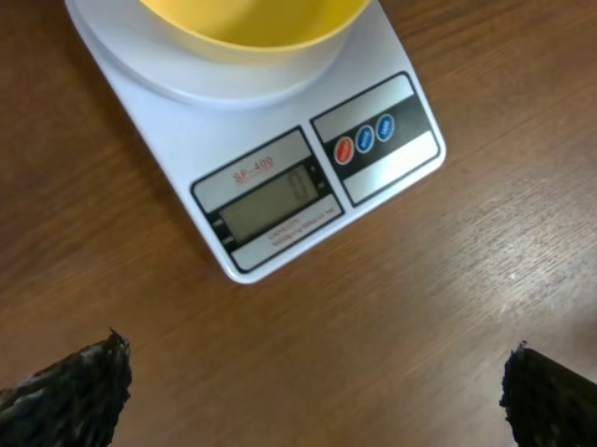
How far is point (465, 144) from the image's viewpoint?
0.869ft

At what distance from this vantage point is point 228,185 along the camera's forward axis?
21.2 centimetres

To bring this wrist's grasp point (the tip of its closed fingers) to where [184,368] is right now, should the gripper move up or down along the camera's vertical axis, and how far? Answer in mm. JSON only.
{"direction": "down", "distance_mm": 47}

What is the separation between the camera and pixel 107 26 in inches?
7.40

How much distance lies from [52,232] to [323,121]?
15.4 centimetres

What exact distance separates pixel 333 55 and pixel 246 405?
201 millimetres

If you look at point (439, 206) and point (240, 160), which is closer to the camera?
point (240, 160)

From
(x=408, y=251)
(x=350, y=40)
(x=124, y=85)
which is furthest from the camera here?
(x=408, y=251)

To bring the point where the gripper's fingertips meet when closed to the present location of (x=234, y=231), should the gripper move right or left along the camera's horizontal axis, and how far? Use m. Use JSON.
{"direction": "left", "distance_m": 0.039}

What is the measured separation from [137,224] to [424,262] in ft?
0.57

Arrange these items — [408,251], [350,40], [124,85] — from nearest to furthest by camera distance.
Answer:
[124,85]
[350,40]
[408,251]

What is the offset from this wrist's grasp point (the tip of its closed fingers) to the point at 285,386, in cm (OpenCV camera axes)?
(-1.3, 6.3, 14.4)

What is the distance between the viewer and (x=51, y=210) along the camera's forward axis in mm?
216

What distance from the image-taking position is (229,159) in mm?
212

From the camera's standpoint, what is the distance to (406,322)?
255 mm

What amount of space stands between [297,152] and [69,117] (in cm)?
12.1

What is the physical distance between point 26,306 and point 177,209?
0.290ft

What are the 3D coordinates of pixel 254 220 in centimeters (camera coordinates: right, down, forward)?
(-2.3, -0.2, 21.8)

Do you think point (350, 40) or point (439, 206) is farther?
point (439, 206)

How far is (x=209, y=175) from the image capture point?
21.0 cm

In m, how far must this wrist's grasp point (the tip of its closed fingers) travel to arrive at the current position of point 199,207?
0.13

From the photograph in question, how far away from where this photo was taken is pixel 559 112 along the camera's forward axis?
0.922 feet

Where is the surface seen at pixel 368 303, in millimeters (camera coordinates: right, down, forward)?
(44, 50, 249)

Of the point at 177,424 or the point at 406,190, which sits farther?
the point at 406,190

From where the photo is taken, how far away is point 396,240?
0.832ft

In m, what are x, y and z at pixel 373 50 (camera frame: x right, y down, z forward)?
(0.043, -0.099, 0.228)

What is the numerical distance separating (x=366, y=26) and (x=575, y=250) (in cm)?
21.8
